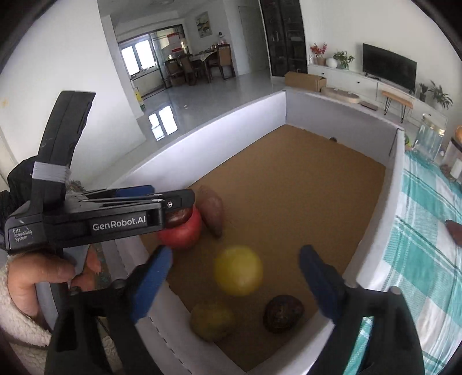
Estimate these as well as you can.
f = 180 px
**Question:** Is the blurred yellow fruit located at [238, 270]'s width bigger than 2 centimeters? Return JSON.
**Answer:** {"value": true}

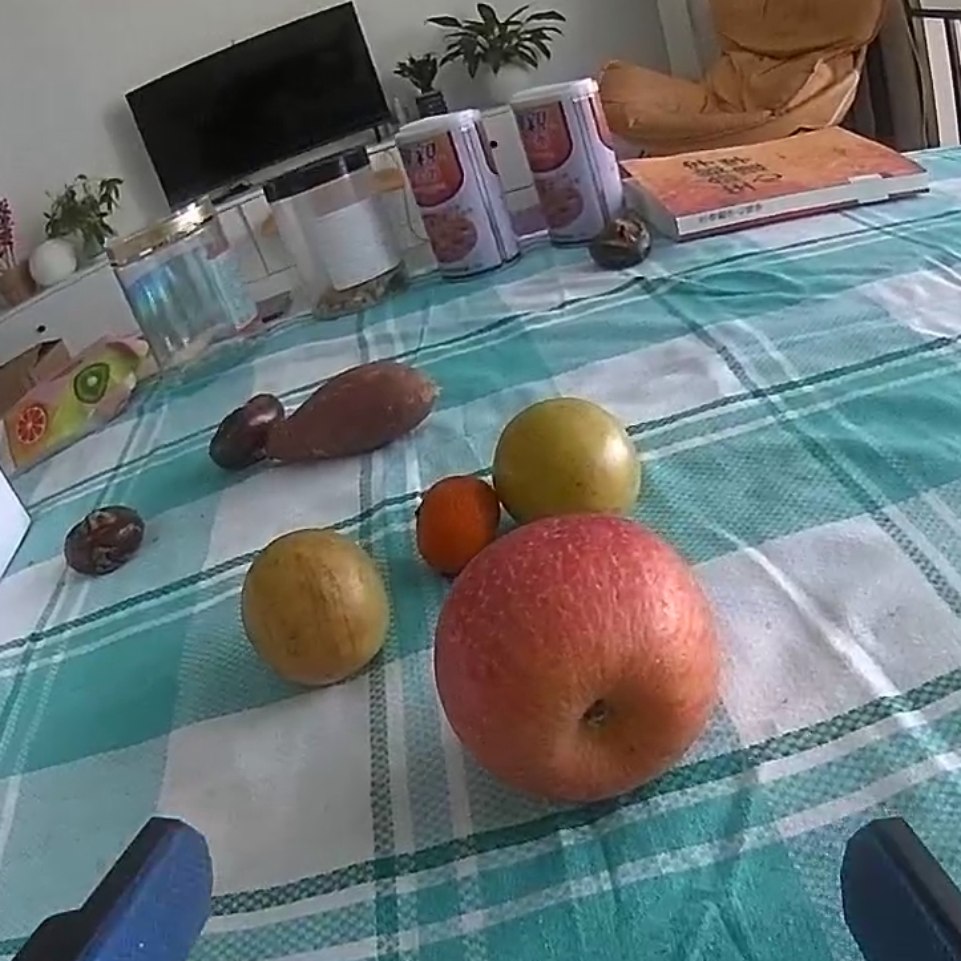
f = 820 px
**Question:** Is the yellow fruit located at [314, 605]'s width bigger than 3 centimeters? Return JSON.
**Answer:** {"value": true}

